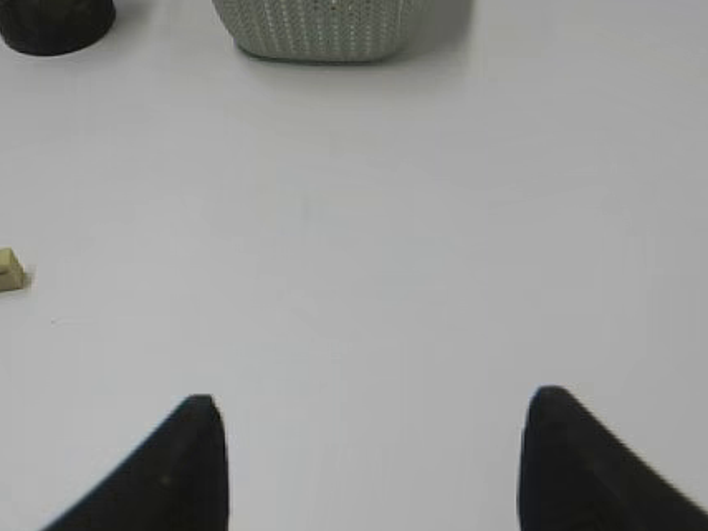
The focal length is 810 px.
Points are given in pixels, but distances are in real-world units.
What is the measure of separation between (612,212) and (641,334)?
0.263ft

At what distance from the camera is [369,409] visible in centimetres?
37.2

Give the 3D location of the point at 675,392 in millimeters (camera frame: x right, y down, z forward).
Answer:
(148, 59, 368)

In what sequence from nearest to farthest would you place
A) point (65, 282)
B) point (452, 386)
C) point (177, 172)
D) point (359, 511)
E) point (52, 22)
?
point (359, 511) < point (452, 386) < point (65, 282) < point (177, 172) < point (52, 22)

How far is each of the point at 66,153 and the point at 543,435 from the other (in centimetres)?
44.1

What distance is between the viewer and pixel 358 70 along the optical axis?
0.527m

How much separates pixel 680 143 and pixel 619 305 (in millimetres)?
128

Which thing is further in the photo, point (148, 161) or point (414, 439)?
point (148, 161)

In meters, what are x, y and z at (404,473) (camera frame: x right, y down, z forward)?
(0.022, 0.091, 0.351)

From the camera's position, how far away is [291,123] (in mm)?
498

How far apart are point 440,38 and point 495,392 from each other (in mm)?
269

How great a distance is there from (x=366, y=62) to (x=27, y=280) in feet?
0.811

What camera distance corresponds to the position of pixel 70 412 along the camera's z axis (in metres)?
0.380

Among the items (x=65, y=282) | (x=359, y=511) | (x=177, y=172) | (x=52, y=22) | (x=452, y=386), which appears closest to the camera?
(x=359, y=511)

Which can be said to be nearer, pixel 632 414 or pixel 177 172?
pixel 632 414

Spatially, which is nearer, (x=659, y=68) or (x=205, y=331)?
(x=205, y=331)

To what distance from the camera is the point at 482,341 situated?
1.283 ft

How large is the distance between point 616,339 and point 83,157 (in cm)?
31.8

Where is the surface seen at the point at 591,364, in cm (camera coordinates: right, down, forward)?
(11.2, 4.7, 38.0)

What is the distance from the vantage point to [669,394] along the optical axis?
1.205 ft

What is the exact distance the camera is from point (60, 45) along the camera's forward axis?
1.797ft

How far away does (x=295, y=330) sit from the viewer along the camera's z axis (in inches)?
15.81

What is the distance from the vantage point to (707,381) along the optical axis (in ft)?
1.216
